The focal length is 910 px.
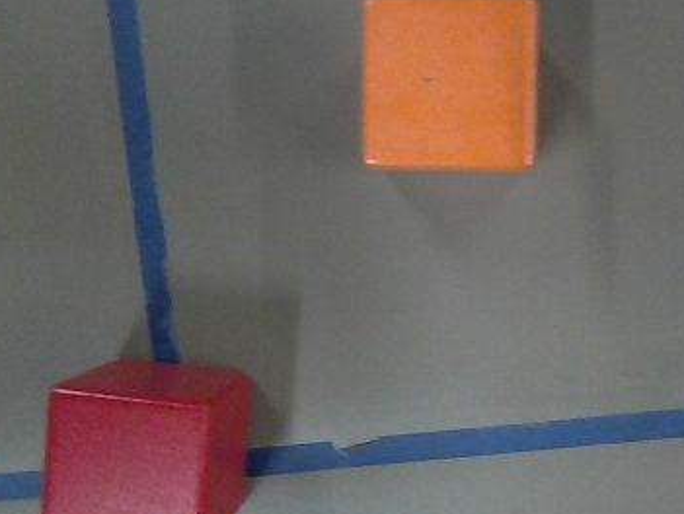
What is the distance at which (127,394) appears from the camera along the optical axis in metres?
0.280

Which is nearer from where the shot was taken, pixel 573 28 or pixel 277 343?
pixel 573 28

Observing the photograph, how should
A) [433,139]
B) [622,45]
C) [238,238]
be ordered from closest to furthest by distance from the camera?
[433,139] → [622,45] → [238,238]

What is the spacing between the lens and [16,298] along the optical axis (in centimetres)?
33.3

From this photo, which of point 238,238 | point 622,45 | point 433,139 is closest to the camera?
point 433,139

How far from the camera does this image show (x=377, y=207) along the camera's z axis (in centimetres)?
31.1

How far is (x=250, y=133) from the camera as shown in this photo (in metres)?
0.316

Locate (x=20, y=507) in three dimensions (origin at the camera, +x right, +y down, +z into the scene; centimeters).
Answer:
(-11.4, 8.9, 33.8)

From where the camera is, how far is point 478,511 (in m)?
0.311

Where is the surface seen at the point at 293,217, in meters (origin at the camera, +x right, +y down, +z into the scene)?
(-0.016, -0.014, 0.315)

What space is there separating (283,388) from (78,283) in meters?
0.080

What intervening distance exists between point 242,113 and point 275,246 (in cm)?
4.7

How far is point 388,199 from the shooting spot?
12.20 inches

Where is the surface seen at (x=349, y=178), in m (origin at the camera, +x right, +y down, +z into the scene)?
(0.003, -0.027, 0.311)

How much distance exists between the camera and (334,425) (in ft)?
1.044

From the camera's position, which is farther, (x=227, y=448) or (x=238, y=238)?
(x=238, y=238)

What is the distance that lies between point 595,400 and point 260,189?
0.445 feet

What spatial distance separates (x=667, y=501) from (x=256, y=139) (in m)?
0.188

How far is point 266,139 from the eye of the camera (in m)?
0.315

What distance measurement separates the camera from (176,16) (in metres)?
0.317

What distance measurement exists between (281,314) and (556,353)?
0.096 metres

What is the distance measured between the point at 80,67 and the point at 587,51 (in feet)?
0.566

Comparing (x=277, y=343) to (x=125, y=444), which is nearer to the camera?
(x=125, y=444)
